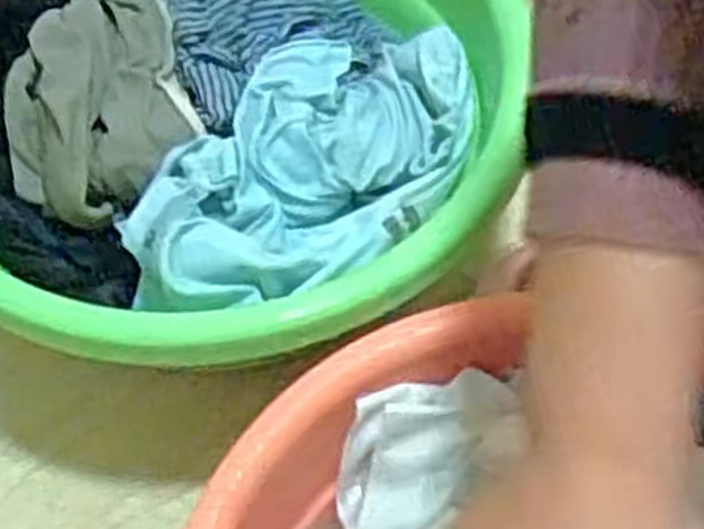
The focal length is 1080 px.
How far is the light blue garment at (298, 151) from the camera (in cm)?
59.0
